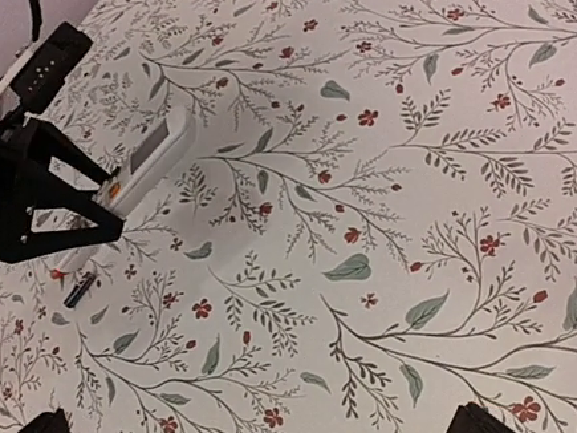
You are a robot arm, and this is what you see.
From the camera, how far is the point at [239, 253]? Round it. 35 cm.
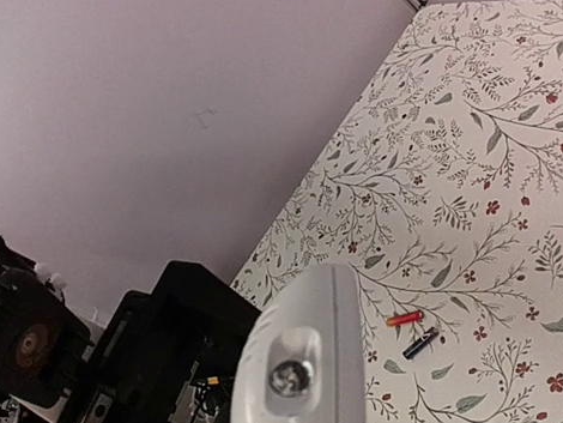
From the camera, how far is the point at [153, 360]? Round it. 16 cm.
